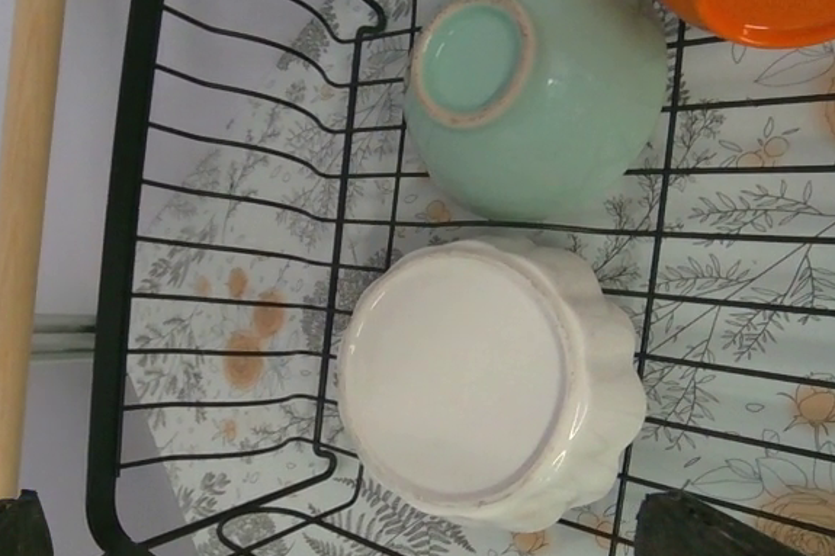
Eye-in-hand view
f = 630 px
### Placing a thin print of this photo face up on a lightbox and looking down, which side would the orange bowl near x=774, y=0 appear on: right or left?
Right.

### Suppose a fan blew on the orange bowl near x=774, y=0 from the side that faces away from the centre of the picture. Which way would it get pushed, right or left?
Left.

